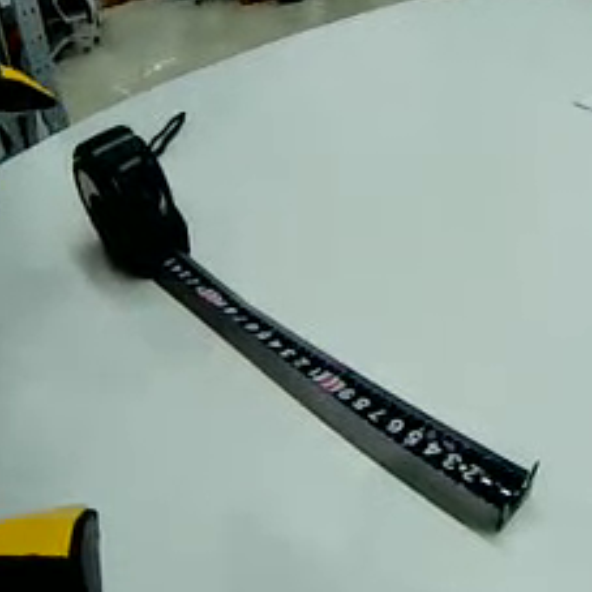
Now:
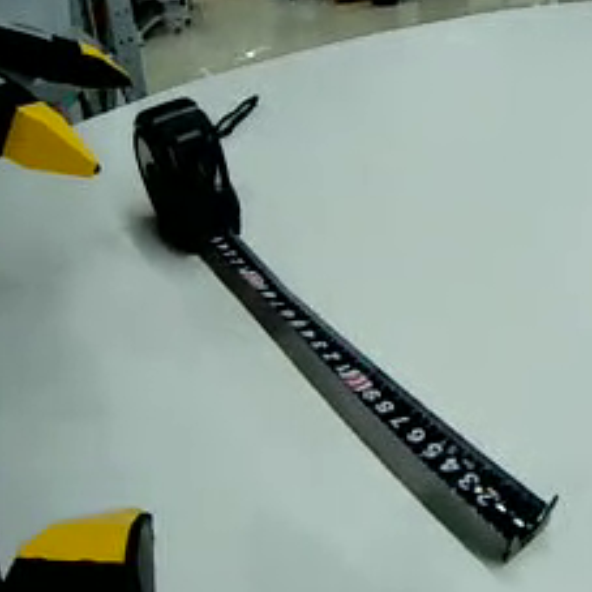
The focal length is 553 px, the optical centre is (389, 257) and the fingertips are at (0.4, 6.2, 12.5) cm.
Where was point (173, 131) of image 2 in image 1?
[114, 161]
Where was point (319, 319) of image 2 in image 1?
[283, 328]
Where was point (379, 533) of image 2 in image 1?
[361, 520]
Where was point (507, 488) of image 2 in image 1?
[490, 463]
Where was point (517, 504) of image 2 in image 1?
[502, 476]
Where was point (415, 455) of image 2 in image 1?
[397, 443]
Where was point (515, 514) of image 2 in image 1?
[502, 485]
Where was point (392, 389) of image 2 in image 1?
[366, 387]
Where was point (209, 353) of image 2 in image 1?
[173, 371]
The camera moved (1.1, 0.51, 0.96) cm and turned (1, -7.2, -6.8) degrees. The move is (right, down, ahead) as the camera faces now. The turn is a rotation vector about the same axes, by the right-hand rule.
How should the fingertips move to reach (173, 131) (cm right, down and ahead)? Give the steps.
In image 1: (114, 161)
Lens distortion: too large to triangulate
Depth ≈ 30.9 cm
Right of the camera ≈ -13.0 cm
Down from the camera ≈ -7.6 cm
From the fingertips = (right, down, depth) - fingertips = (-13.0, -7.6, 30.9) - (0.4, 6.2, 12.5) = (-13.4, -13.8, 18.4) cm
Between the fingers? no
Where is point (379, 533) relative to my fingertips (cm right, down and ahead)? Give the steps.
In image 1: (361, 520)
Lens distortion: too large to triangulate
Depth ≈ 18.9 cm
Right of the camera ≈ -0.4 cm
Down from the camera ≈ 10.3 cm
From the fingertips = (right, down, depth) - fingertips = (-0.4, 10.3, 18.9) - (0.4, 6.2, 12.5) = (-0.8, 4.1, 6.4) cm
Between the fingers? no
